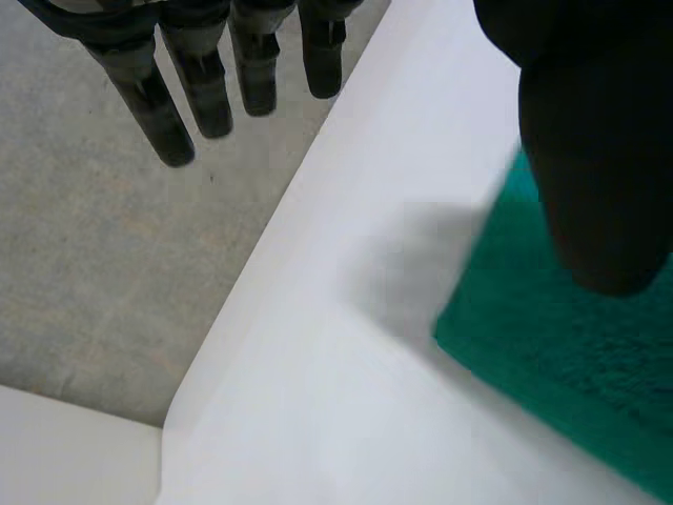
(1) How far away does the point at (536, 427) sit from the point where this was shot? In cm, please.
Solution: Maybe 15.1 cm.
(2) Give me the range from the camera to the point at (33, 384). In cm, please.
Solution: Around 53.7 cm.
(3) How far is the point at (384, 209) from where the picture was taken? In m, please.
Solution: 0.322 m, roughly.
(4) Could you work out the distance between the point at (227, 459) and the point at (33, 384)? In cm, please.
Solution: Best guess: 35.4 cm.
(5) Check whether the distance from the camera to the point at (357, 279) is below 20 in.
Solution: Yes
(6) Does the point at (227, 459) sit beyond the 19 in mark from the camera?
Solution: No
